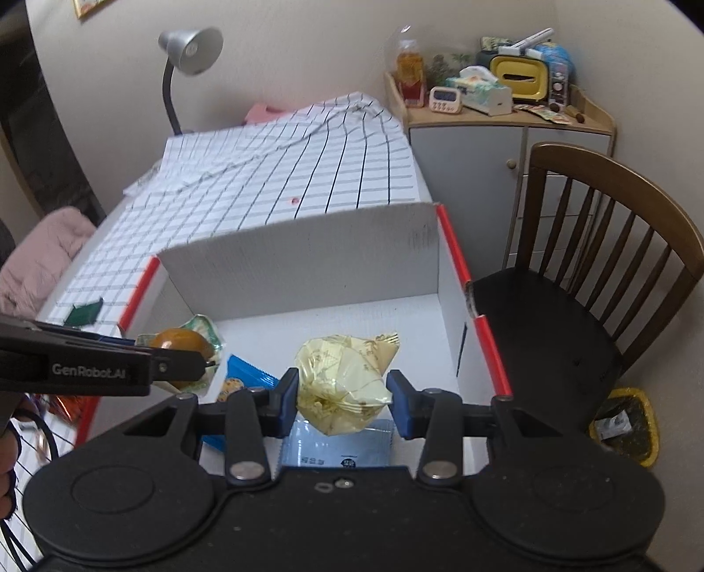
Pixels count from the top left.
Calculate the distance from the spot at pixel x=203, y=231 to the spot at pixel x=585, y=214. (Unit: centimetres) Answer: approx. 77.0 centimetres
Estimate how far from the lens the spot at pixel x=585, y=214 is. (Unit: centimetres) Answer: approx. 55.7 centimetres
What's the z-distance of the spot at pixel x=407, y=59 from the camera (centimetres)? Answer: approx. 63.6 centimetres
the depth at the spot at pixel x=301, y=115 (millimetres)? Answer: approx. 792 millimetres
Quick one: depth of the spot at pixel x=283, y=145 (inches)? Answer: approx. 28.4 inches
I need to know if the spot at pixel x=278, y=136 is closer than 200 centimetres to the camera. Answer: yep
